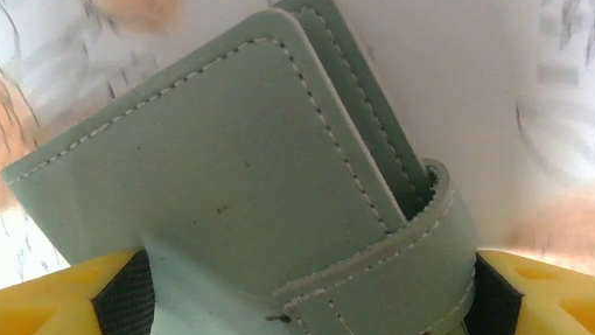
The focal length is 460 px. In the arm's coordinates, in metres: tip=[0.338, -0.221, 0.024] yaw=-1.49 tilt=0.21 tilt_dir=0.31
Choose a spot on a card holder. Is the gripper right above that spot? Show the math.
Card holder: at (236, 176)
Where the gripper would land: (306, 273)
Error right in the picture ≈ -0.011 m
Error up in the picture ≈ 0.027 m
Picture right, in the arm's axes = (cos(yaw), sin(yaw)) = (cos(-1.49), sin(-1.49)) = (0.081, -0.997)
Picture up, in the arm's axes = (-sin(yaw), cos(yaw)) = (0.997, 0.081)
Move = error right · picture right + error up · picture up = -0.011 · (0.081, -0.997) + 0.027 · (0.997, 0.081) = (0.026, 0.013) m
Goal = tip + move = (0.338, -0.221) + (0.026, 0.013) = (0.364, -0.208) m
Length of the move = √(0.026² + 0.013²) = 0.029 m
Lined up (within 0.02 m)? 0.029 ≥ 0.02, so no
